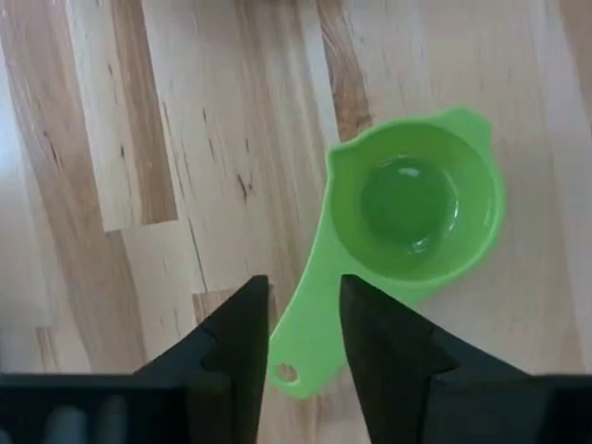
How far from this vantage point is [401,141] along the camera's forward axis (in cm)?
17.5

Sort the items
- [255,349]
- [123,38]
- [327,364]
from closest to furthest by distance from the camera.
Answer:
[255,349]
[327,364]
[123,38]

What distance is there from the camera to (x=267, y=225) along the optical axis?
7.89 inches

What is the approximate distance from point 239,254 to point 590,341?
165 mm

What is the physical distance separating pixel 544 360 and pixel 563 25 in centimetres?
14.9

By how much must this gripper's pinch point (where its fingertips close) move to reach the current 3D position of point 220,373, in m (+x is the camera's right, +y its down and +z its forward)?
(-0.015, 0.002, -0.053)

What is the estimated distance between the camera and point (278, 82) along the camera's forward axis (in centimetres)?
19.6

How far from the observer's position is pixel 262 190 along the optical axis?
0.656ft

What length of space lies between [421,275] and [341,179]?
52 millimetres

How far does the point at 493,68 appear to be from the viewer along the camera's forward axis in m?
0.184

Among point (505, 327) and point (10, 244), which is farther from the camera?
point (10, 244)

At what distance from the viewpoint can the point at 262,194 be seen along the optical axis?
20.0cm

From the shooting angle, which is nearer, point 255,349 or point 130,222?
point 255,349

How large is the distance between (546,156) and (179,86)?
17.7 cm

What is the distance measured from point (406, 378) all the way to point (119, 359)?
19.4 cm

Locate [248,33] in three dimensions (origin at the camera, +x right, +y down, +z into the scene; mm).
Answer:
(-24, -93, 197)

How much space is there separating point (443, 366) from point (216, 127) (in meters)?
0.169

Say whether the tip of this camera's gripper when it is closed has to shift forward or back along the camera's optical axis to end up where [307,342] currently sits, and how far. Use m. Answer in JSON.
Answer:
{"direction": "forward", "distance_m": 0.059}

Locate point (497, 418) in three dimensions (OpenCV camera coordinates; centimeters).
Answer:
(2.3, 2.2, 4.6)

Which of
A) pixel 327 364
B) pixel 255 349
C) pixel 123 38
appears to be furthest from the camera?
pixel 123 38

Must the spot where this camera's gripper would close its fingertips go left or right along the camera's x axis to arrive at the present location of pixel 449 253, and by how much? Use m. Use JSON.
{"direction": "right", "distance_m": 0.062}

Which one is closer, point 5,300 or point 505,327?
point 505,327

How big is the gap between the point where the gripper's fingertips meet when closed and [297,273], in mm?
90

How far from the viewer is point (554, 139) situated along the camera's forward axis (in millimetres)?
182

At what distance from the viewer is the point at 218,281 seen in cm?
20.5

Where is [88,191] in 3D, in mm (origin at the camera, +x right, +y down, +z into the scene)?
(-115, -17, 213)

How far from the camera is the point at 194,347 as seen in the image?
2.55 inches
